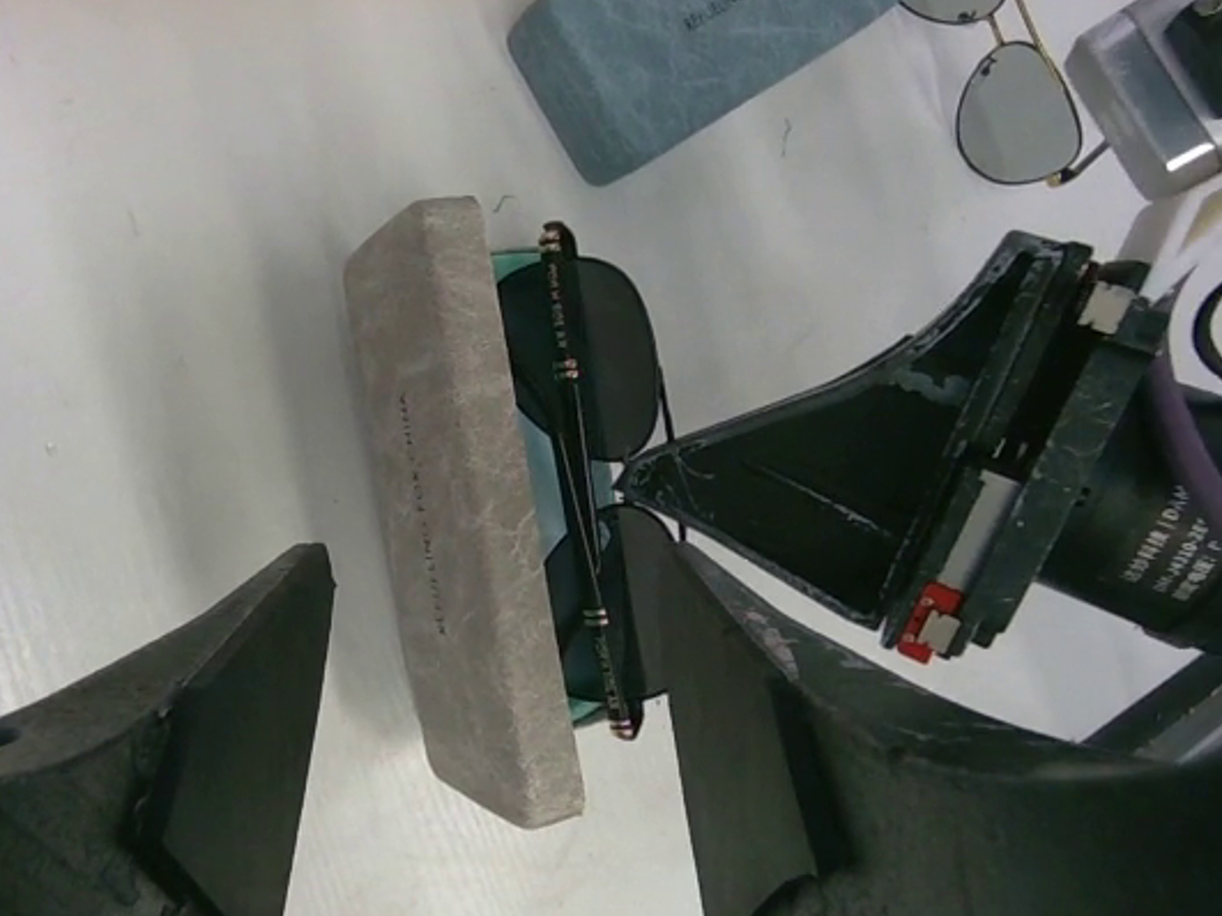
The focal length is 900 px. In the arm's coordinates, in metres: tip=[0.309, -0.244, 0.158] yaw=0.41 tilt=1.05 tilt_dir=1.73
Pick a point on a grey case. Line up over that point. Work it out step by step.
Grey case: at (657, 40)
Where the gripper would land: (311, 559)
Error right in the image ≈ 0.106 m
Error up in the image ≈ 0.175 m
Image right, in the arm's axes = (cos(yaw), sin(yaw)) = (cos(0.41), sin(0.41)) = (0.917, 0.399)
Image up, in the arm's axes = (-sin(yaw), cos(yaw)) = (-0.399, 0.917)
Move = error right * image right + error up * image up = 0.106 * (0.917, 0.399) + 0.175 * (-0.399, 0.917) = (0.027, 0.203) m
Goal = tip + move = (0.309, -0.244) + (0.027, 0.203) = (0.336, -0.041) m
Length of the move = sqrt(0.027^2 + 0.203^2) = 0.205 m
Lined up before the move (within 0.02 m)? 0.205 >= 0.02, so no
